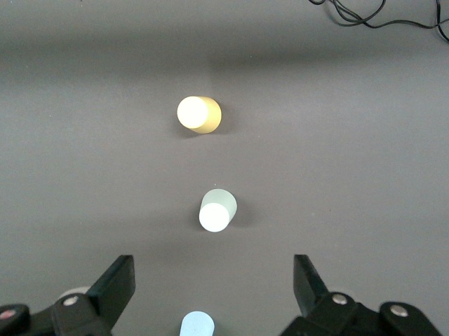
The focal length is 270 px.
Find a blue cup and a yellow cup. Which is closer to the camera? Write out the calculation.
Blue cup: at (197, 325), depth ≈ 58.9 cm
Yellow cup: at (198, 114), depth ≈ 48.0 cm
Comparison: 48.0 < 58.9
Closer: yellow cup
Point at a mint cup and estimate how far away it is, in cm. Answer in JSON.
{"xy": [216, 211], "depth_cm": 49.6}
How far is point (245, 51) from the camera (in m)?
0.549
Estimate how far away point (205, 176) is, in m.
0.583
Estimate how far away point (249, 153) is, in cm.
57.3
